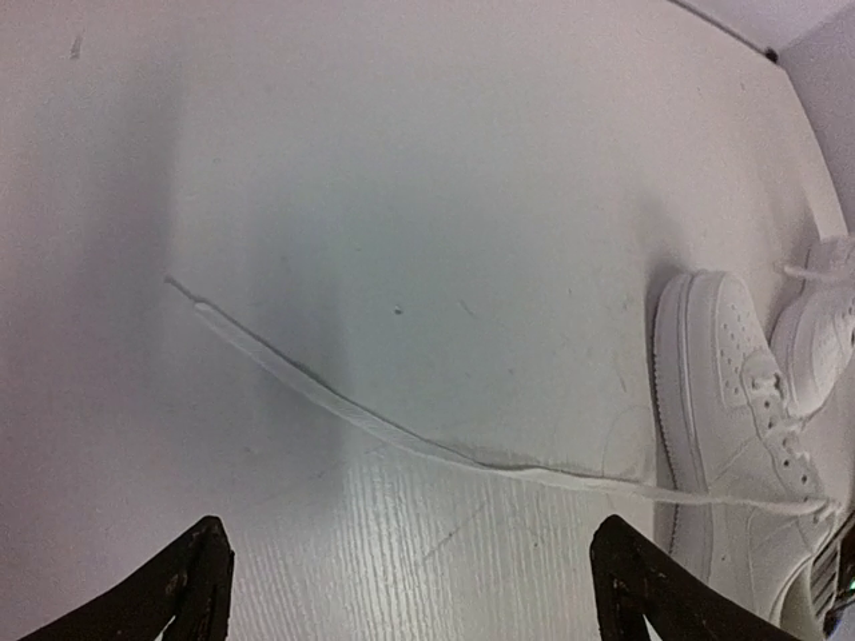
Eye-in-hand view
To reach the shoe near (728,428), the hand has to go right.
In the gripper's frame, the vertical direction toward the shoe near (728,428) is down.
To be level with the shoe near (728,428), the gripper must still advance 0.11 m.
